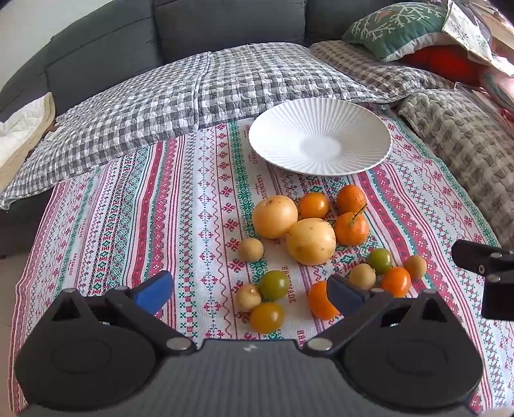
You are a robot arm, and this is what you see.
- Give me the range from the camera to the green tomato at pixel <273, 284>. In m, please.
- roughly 0.217 m
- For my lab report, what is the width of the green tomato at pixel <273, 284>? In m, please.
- roughly 0.030 m
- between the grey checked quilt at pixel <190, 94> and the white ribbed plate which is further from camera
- the grey checked quilt
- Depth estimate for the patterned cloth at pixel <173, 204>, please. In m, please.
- roughly 0.325 m
